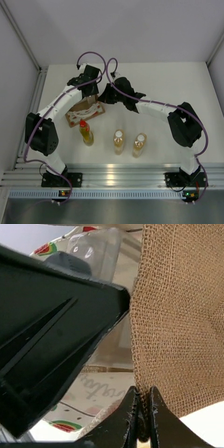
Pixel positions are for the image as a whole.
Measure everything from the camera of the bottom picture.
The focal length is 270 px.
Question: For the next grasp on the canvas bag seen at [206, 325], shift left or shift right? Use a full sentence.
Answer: Relative to the gripper, the canvas bag seen at [206, 325] is on the right.

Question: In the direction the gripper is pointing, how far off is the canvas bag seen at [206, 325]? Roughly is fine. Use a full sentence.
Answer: The approach depth from the fingertips to the canvas bag seen at [206, 325] is about 0.07 metres.

